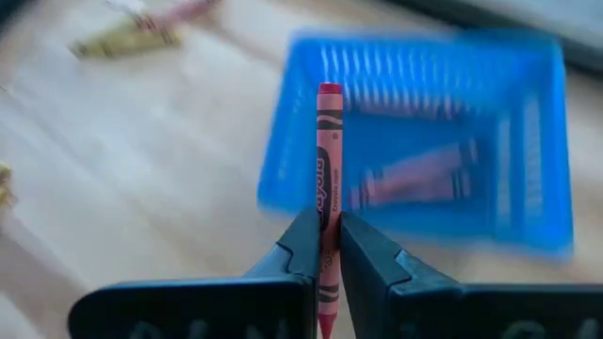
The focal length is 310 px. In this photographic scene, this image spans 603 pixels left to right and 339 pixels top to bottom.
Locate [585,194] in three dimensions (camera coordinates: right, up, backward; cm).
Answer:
(17.9, -1.6, -19.5)

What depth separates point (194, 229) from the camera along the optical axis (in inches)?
8.95

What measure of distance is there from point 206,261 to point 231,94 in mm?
135

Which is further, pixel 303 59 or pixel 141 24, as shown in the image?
pixel 141 24

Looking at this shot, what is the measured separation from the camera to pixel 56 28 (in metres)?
0.313

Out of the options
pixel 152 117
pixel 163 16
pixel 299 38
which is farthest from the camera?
pixel 163 16

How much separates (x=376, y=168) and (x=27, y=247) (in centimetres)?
28.1

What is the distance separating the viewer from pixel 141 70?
280mm

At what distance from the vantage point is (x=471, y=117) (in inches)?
8.53

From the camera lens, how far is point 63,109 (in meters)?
0.280

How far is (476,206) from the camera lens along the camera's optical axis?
0.199 metres

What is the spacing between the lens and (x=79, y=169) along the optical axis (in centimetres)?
25.8

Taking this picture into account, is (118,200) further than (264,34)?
No

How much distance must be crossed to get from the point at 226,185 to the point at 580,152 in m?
0.248

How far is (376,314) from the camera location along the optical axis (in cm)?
6.6

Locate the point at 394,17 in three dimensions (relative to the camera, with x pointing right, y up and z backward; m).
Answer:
(0.073, 0.128, -0.256)

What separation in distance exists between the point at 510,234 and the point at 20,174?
1.213ft
